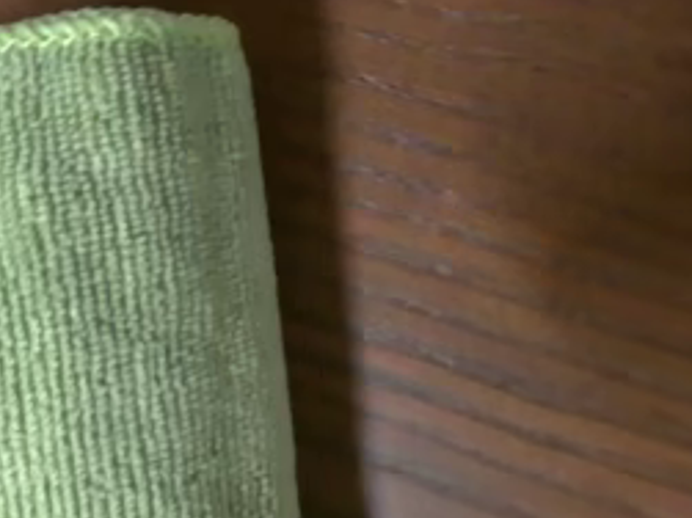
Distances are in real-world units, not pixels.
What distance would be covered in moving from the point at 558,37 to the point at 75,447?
9.5cm

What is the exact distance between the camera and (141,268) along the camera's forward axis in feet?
0.381

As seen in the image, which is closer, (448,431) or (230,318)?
(230,318)

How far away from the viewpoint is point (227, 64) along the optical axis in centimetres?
12.3

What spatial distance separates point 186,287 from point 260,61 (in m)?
0.051

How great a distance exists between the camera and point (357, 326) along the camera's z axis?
0.500ft

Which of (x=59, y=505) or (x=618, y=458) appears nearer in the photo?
(x=59, y=505)

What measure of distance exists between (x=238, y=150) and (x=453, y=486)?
68 millimetres

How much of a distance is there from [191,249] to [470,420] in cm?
5.9

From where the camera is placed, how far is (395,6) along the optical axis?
146 millimetres

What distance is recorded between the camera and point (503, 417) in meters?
0.149

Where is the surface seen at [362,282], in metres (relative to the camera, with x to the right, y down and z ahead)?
(0.002, 0.004, 0.151)

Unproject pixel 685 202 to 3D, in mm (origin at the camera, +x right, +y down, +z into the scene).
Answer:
(51, -9, 141)

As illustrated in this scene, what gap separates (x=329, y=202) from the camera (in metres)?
0.151

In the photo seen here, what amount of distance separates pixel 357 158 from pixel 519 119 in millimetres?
27

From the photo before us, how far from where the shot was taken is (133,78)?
114 mm

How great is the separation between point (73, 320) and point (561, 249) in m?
0.076

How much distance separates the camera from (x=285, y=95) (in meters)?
0.151

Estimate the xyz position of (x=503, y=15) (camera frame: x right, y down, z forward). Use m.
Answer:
(0.024, -0.038, 0.143)

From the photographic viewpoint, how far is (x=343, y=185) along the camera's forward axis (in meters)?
0.150

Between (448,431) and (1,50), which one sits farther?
(448,431)
